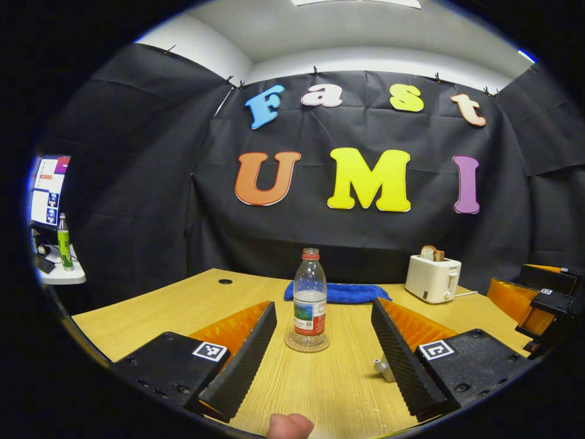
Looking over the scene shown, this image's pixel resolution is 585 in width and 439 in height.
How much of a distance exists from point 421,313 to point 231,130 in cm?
116.0

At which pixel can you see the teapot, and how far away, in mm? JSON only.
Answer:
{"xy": [381, 367], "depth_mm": 193}

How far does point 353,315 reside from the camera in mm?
415

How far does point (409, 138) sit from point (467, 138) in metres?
0.36

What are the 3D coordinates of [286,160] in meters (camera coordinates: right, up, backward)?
(-0.034, 0.289, -0.804)

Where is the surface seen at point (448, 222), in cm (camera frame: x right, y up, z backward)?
(65.2, -0.9, -62.8)

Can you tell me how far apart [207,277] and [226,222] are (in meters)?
0.28

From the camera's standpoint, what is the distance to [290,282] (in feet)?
2.30

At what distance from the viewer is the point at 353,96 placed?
2.515ft

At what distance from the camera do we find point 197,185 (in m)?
0.86

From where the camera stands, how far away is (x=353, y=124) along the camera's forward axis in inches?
29.07

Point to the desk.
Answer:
(329,389)

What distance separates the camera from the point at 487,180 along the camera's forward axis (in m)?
0.54

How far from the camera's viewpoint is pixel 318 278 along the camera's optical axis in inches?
11.74

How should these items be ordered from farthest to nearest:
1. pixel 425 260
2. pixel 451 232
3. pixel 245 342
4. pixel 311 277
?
1. pixel 451 232
2. pixel 425 260
3. pixel 311 277
4. pixel 245 342

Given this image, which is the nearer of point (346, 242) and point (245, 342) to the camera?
point (245, 342)

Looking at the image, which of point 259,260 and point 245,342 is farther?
point 259,260

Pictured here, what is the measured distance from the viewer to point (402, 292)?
54.6 centimetres

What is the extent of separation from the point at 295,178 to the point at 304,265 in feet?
1.79

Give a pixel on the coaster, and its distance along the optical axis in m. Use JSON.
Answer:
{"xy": [308, 348], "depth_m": 0.277}

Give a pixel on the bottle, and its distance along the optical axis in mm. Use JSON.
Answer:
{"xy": [309, 300], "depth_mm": 287}
